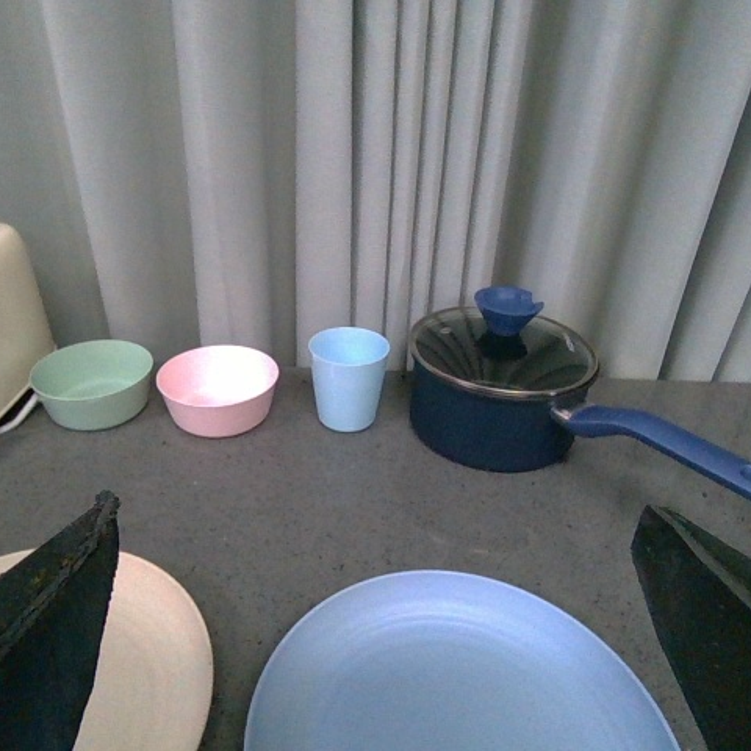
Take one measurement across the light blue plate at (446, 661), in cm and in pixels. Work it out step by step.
Physical span ~ 20.5 cm
Opposite edges: (269, 661), (621, 661)
Apparent span = 621 - 269 = 352 px
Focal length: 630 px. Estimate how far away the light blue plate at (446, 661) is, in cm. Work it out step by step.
Distance from the camera = focal length * physical span / apparent span = 630 * 20.5 / 352 = 36.7 cm
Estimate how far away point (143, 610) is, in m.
0.394
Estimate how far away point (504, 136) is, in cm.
56.3
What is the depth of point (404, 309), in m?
0.666
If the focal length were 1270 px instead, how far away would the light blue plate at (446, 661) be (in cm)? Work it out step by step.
Distance from the camera = focal length * physical span / apparent span = 1270 * 20.5 / 352 = 74.0 cm
